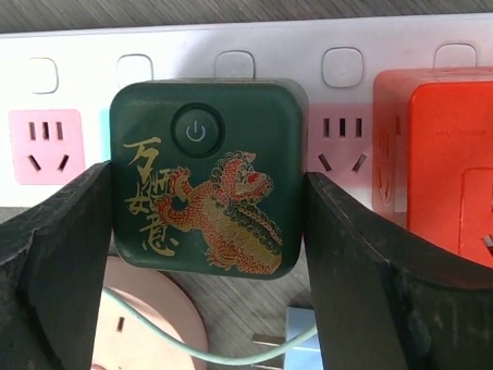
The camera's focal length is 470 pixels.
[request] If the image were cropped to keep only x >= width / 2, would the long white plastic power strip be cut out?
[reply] Yes.
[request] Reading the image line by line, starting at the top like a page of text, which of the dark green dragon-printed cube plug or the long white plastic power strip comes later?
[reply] The dark green dragon-printed cube plug.
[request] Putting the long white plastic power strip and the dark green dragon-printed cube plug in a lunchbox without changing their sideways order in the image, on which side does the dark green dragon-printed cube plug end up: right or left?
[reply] Right.
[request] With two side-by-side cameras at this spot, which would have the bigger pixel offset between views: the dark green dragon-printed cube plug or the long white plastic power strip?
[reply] The dark green dragon-printed cube plug.
